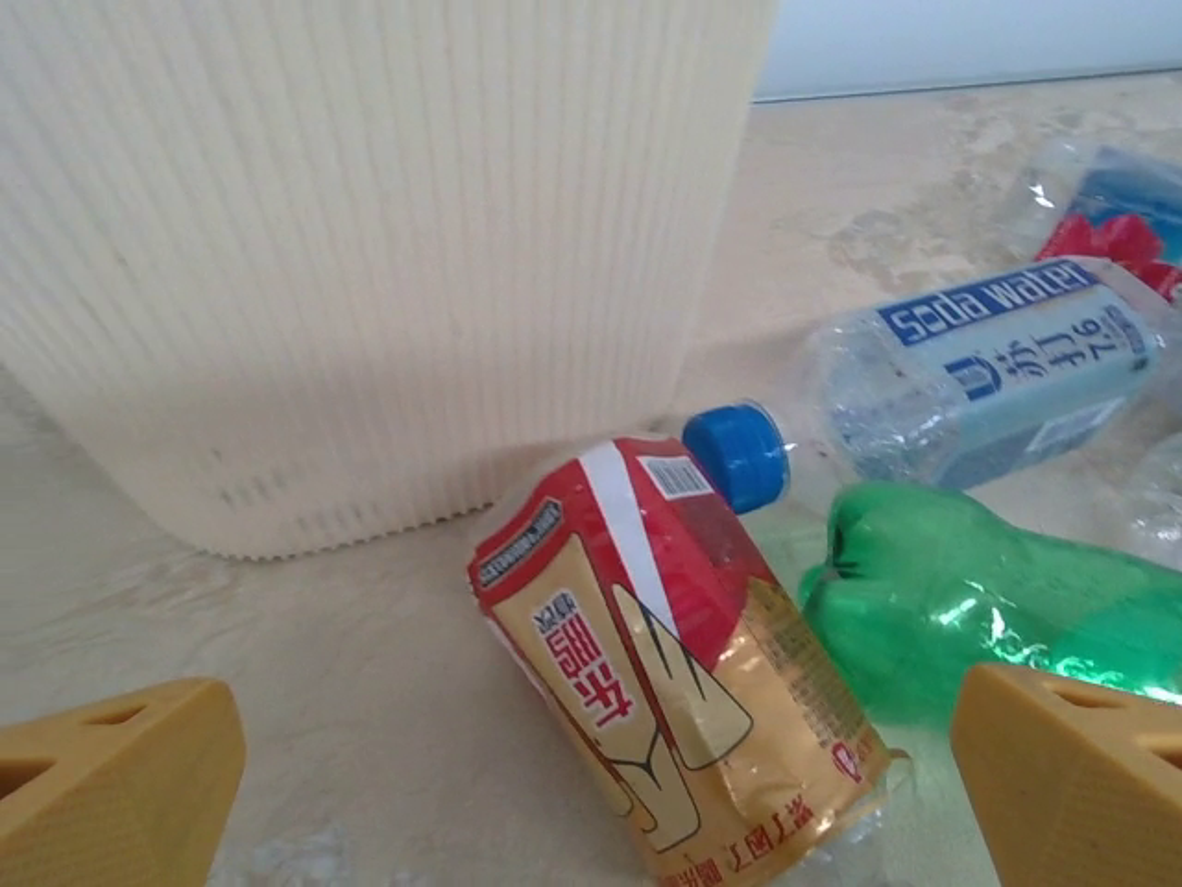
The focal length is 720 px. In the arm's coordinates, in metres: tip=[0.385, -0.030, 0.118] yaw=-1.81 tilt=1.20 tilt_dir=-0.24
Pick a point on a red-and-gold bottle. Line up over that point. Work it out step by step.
Red-and-gold bottle: pixel (675, 686)
Going straight down, the gripper lands at: (579, 875)
Gap right in the picture ≈ 0.018 m
Gap up in the picture ≈ 0.022 m
Picture right, in the arm's axes = (cos(yaw), sin(yaw)) = (cos(-1.81), sin(-1.81)) = (-0.237, -0.972)
Picture up, in the arm's axes = (-sin(yaw), cos(yaw)) = (0.972, -0.237)
Move = gap right · picture right + gap up · picture up = 0.018 · (-0.237, -0.972) + 0.022 · (0.972, -0.237) = (0.017, -0.023) m
New position = tip + move = (0.385, -0.030) + (0.017, -0.023) = (0.402, -0.053) m
Length of the move = √(0.017² + (-0.023)²) = 0.029 m
Lined up before moving (within 0.02 m)? 0.029 ≥ 0.02, so no
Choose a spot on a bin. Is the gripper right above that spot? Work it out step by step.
Bin: pixel (368, 257)
Going straight down, the gripper lands at: (579, 875)
Gap right in the picture ≈ -0.046 m
Gap up in the picture ≈ 0.088 m
Picture right, in the arm's axes = (cos(yaw), sin(yaw)) = (cos(-1.81), sin(-1.81)) = (-0.237, -0.972)
Picture up, in the arm's axes = (-sin(yaw), cos(yaw)) = (0.972, -0.237)
Move = gap right · picture right + gap up · picture up = -0.046 · (-0.237, -0.972) + 0.088 · (0.972, -0.237) = (0.096, 0.024) m
New position = tip + move = (0.385, -0.030) + (0.096, 0.024) = (0.481, -0.006) m
Length of the move = √(0.096² + 0.024²) = 0.099 m
Lined up (within 0.02 m)? 0.099 ≥ 0.02, so no
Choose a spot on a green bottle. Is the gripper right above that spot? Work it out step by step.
Green bottle: pixel (961, 601)
Going straight down, the gripper lands at: (579, 875)
Gap right in the picture ≈ 0.085 m
Gap up in the picture ≈ 0.044 m
Picture right, in the arm's axes = (cos(yaw), sin(yaw)) = (cos(-1.81), sin(-1.81)) = (-0.237, -0.972)
Picture up, in the arm's axes = (-sin(yaw), cos(yaw)) = (0.972, -0.237)
Move = gap right · picture right + gap up · picture up = 0.085 · (-0.237, -0.972) + 0.044 · (0.972, -0.237) = (0.023, -0.093) m
New position = tip + move = (0.385, -0.030) + (0.023, -0.093) = (0.408, -0.123) m
Length of the move = √(0.023² + (-0.093)²) = 0.096 m
Lined up (within 0.02 m)? 0.096 ≥ 0.02, so no
